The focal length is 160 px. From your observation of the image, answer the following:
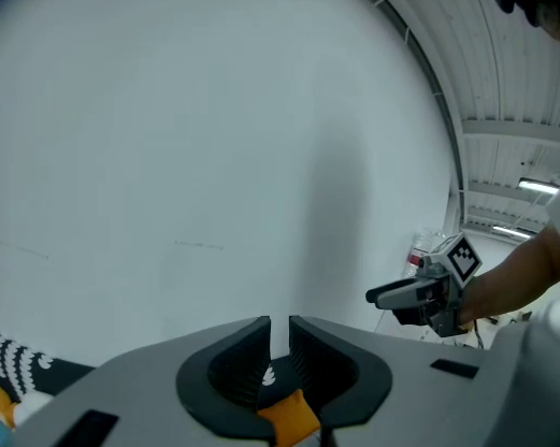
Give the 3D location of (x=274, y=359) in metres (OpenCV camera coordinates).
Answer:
(-0.018, 0.478, 0.461)

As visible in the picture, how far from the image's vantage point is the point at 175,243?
287 millimetres

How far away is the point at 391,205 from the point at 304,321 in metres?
0.769

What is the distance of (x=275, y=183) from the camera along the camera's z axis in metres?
0.375

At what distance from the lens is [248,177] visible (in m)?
0.342

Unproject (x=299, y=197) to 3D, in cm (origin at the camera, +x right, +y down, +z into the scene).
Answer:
(4.9, -6.8, 41.2)

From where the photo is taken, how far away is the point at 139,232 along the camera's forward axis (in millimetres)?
250

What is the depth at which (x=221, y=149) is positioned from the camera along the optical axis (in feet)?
1.006

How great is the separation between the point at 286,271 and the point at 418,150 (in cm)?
106.8

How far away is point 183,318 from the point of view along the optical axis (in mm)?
306

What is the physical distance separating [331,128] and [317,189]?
0.627 feet

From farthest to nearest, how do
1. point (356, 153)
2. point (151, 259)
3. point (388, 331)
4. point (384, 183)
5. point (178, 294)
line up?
point (388, 331) → point (384, 183) → point (356, 153) → point (178, 294) → point (151, 259)

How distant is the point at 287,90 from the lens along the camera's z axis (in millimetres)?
351

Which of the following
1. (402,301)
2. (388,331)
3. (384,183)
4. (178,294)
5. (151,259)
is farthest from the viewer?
(388,331)

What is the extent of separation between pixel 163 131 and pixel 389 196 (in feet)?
2.631

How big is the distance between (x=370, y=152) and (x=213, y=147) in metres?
0.529

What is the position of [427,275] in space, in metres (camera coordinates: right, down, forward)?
(0.263, 0.087, 0.222)

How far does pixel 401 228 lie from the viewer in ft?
2.478

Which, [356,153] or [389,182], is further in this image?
[389,182]

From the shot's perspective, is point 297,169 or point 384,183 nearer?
point 297,169

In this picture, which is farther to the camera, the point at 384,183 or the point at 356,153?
the point at 384,183

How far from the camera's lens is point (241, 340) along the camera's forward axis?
71 millimetres

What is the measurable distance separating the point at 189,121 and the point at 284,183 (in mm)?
241
